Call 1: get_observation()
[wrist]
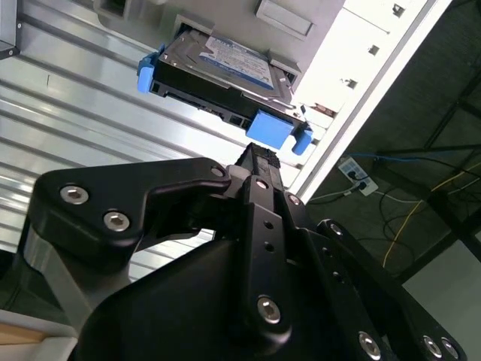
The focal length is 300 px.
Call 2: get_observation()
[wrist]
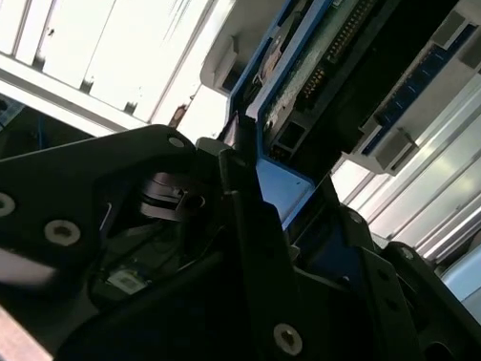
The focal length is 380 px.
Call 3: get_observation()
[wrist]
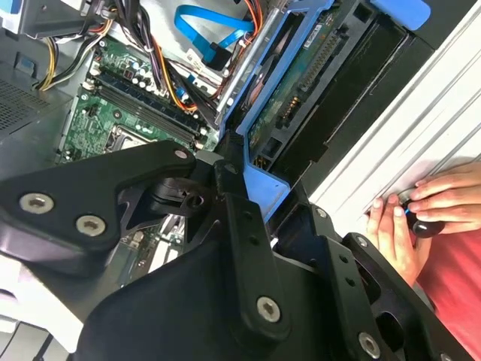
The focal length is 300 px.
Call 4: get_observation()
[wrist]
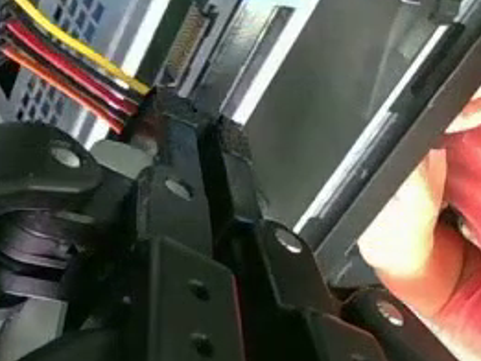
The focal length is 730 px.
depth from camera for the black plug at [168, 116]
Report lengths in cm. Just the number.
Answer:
14.9
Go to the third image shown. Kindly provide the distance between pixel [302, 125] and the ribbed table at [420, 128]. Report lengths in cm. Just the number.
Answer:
36.8
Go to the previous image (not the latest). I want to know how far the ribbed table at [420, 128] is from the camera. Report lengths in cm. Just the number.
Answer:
41.2
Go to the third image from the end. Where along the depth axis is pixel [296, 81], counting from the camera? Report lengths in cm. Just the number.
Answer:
13.2
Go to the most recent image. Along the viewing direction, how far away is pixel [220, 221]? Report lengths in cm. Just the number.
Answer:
13.4
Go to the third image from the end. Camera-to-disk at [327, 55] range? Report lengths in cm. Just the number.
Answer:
11.8
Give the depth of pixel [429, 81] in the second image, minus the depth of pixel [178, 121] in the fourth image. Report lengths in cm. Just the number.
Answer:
14.4
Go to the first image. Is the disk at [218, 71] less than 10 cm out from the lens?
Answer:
No.
